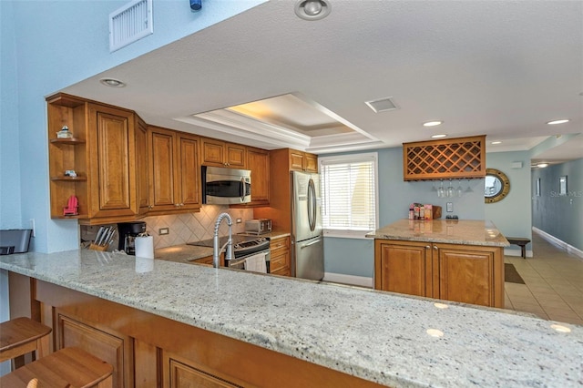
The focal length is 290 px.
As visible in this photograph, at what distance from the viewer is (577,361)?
672mm

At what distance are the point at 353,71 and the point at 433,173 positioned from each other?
282 centimetres

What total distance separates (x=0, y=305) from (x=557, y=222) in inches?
414

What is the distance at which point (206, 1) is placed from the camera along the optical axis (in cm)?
117

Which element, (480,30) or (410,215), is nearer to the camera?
(480,30)

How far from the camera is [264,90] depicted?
1.88 meters

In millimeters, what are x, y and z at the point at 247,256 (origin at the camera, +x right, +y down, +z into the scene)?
(-486, 686, 3240)

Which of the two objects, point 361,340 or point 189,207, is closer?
point 361,340

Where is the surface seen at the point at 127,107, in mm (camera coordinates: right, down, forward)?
(-1232, -652, 2209)

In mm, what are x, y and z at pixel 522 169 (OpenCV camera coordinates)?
(4946, -517, 6312)

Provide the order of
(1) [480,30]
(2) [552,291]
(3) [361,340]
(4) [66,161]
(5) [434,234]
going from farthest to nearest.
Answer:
(2) [552,291], (5) [434,234], (4) [66,161], (1) [480,30], (3) [361,340]

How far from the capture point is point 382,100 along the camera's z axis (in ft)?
7.07

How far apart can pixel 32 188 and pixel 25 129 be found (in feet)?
1.48

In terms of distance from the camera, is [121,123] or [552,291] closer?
[121,123]

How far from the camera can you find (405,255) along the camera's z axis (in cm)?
292

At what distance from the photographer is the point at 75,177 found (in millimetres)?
2008

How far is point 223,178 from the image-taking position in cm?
344

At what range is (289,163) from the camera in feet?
13.8

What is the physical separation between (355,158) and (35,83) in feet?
12.7

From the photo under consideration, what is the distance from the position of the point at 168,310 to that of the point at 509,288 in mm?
5004

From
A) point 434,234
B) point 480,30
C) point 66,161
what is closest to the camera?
point 480,30

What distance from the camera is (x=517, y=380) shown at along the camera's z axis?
0.61m

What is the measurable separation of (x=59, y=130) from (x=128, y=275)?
1.31 meters
